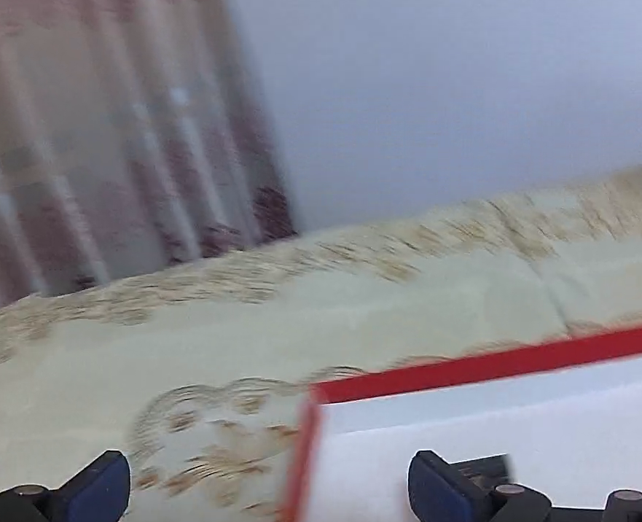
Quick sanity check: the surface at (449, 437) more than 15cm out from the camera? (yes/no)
Yes

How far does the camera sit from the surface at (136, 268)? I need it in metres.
1.003m

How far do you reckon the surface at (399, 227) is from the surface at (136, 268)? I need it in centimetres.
63.4cm

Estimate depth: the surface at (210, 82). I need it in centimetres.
120.6cm

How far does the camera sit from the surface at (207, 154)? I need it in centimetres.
120.3cm

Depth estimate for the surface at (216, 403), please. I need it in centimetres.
35.0cm

